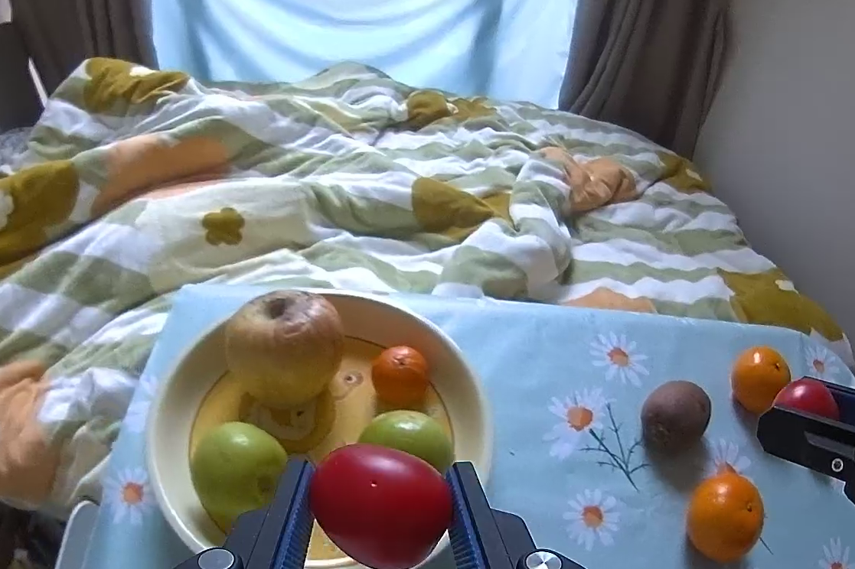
1. Which of these is tinier in real life, the yellow apple or the red tomato at pixel (380, 514)?
The red tomato.
2. Up or down: where is the red tomato at pixel (380, 514) in the image relative to the cream bowl at pixel (472, 390)?
Down.
3. Which horizontal direction does the yellow apple take toward the light blue daisy cloth at pixel (537, 359) in this image, right or left?
Right.
4. Compared with the yellow apple, is the red tomato at pixel (380, 514) down or up in the picture?
Down.
5. If the red tomato at pixel (380, 514) is your reference, is the small tangerine up or down in this image?
Up.
6. To reach the light blue daisy cloth at pixel (537, 359), which vertical direction in the picture must the red tomato at pixel (380, 514) travel?
Up.
7. When the light blue daisy cloth at pixel (537, 359) is moved to the small tangerine, does it go right or left in the photo?
Left.
